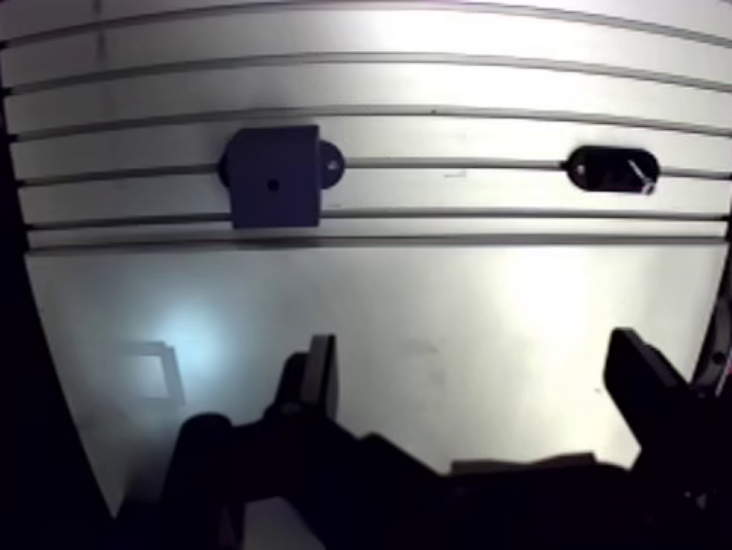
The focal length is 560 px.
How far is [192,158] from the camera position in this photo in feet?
1.674

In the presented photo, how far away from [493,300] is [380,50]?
0.902 feet

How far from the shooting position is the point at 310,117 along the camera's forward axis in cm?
50.0

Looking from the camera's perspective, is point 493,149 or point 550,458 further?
point 550,458

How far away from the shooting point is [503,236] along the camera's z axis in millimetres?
554

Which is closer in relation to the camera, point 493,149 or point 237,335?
point 493,149

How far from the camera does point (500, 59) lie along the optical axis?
19.09 inches

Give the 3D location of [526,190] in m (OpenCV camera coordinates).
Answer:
(0.158, -0.083, 0.535)

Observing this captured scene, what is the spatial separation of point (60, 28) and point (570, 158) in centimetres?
51.8

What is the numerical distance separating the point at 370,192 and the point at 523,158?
0.500 ft

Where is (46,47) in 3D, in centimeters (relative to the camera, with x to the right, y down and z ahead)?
(-31.5, -22.4, 45.3)

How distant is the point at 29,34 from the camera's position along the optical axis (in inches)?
17.58

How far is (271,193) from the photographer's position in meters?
0.457

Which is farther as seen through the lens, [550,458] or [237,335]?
[550,458]

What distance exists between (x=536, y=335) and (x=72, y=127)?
53.6cm

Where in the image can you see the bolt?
[646, 185]

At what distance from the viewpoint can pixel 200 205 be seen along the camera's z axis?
1.740 feet

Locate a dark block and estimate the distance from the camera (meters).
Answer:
[273, 176], 0.452 meters

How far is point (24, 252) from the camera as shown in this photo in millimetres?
537
